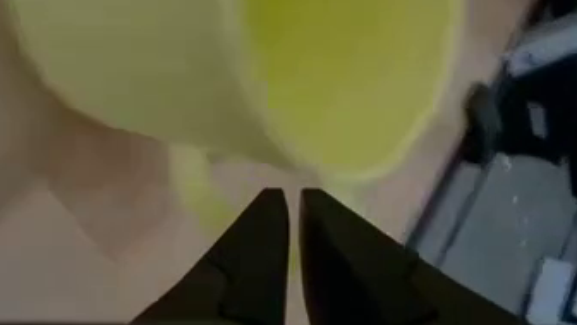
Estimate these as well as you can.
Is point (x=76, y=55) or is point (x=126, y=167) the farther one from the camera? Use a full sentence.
Of point (x=76, y=55) and point (x=126, y=167), the one with the larger depth is point (x=126, y=167).
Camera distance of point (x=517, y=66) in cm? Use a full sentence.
The z-distance from the camera to point (x=517, y=66) is 45.1cm.
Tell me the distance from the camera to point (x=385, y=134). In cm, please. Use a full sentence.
The range from the camera to point (x=385, y=134) is 14.6cm.
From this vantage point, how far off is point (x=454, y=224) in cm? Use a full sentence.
Point (x=454, y=224) has a depth from the camera of 40.8cm.
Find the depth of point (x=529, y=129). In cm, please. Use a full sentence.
The distance between the lens and point (x=529, y=129) is 61.2cm.
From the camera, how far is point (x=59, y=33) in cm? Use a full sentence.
The depth at point (x=59, y=33) is 13.4cm.
